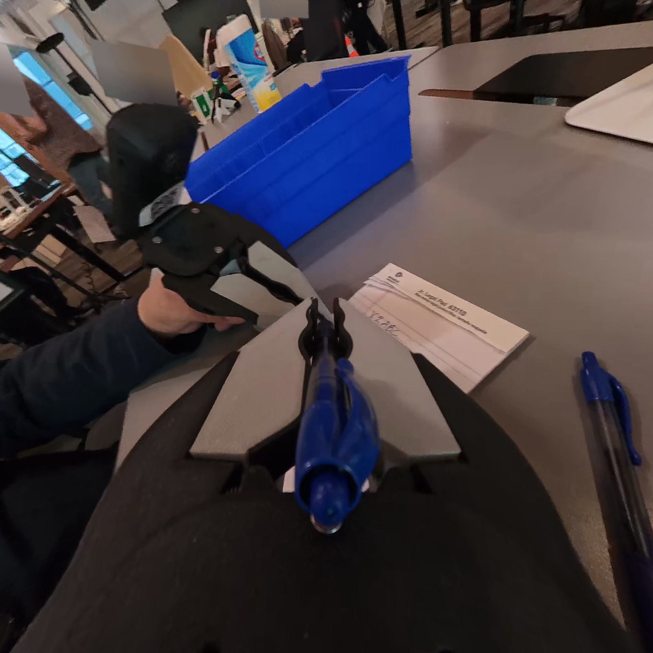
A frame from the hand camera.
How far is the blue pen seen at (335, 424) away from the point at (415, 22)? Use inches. 256.4
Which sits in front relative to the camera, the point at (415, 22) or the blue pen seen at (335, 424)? blue pen seen at (335, 424)
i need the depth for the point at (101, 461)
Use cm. 34.4
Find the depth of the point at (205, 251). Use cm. 20.9
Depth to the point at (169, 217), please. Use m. 0.212
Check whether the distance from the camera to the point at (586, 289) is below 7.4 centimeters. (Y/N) N
